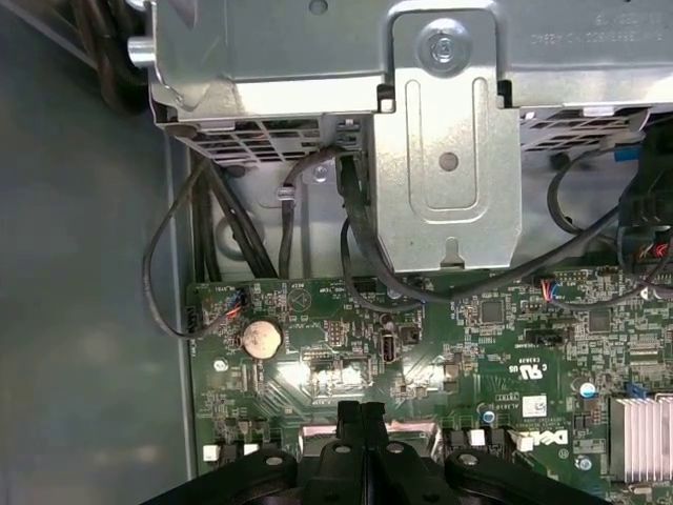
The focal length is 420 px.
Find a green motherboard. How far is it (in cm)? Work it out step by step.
Location: (531, 368)
Endpoints: (191, 365), (640, 397)
Size in the image = √((640 - 191)² + (397 - 365)²) = 450 px
Real size ≈ 23.9 cm
Depth = focal length × real size / size in the image = 420 × 23.9 / 450 = 22.3 cm
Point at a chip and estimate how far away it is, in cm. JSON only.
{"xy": [491, 309], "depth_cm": 22.2}
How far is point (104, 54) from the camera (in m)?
0.13
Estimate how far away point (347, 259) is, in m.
0.23
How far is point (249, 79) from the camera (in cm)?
13.6
